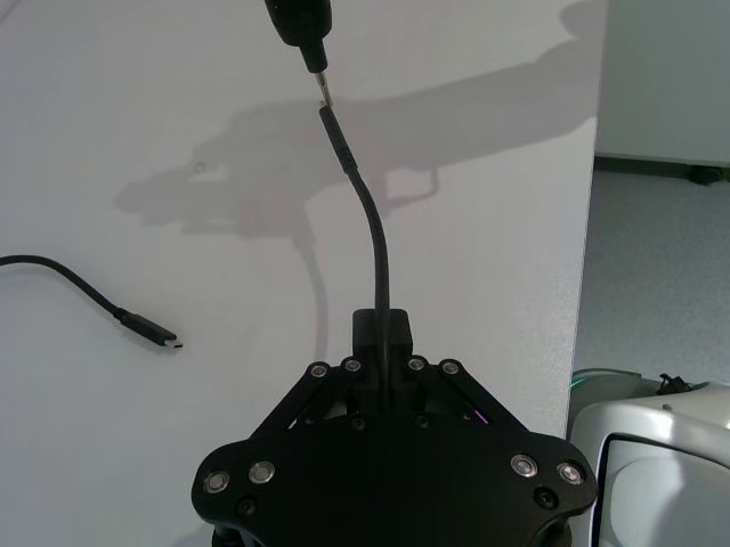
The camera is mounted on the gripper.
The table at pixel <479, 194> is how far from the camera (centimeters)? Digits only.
28.0
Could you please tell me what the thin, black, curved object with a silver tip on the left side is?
It is the end of a black cable with a metal connector plug.
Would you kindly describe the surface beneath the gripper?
It is a plain, smooth, whitish tabletop with shadows cast across it.
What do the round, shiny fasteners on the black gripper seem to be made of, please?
They seem to be made of silver-coloured metal.
